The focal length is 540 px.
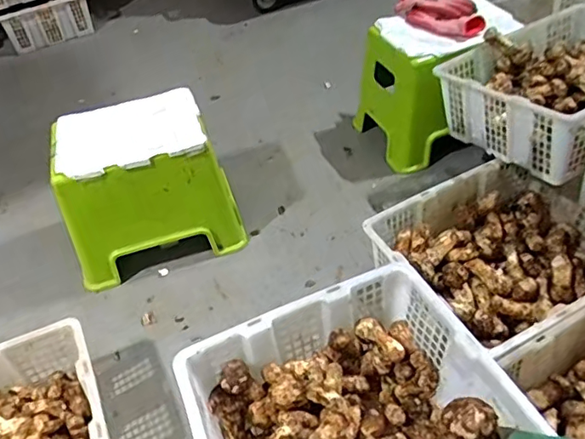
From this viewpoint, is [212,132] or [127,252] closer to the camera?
[127,252]

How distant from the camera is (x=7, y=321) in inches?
44.36

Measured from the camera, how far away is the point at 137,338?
108.2 cm

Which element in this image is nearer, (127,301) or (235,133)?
(127,301)

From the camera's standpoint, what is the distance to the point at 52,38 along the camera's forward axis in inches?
78.95

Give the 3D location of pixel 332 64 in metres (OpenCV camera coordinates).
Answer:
(0.120, -0.473, 1.656)

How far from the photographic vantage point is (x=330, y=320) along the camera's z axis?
747 millimetres

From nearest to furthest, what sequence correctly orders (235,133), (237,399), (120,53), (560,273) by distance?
(237,399) → (560,273) → (235,133) → (120,53)

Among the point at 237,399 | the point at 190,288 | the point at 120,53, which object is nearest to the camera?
the point at 237,399

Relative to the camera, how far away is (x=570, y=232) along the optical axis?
108.7 centimetres

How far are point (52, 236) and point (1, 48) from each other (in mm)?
1261

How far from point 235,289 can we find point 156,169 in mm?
299

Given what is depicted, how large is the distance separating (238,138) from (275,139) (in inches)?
4.66

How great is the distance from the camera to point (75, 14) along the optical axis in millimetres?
2002

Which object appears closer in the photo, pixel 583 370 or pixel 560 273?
pixel 583 370

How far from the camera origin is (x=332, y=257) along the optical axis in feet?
3.912

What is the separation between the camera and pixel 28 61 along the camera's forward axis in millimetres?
2001

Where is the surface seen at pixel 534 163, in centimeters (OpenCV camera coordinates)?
(46.6, -10.7, 105.6)

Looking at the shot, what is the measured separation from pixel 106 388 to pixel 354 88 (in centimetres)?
106.5

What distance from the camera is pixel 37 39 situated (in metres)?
1.980

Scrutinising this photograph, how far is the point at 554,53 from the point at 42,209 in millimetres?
1262

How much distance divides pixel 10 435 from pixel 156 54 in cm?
152.7

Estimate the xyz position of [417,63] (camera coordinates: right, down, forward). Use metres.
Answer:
(0.281, -0.353, 1.231)
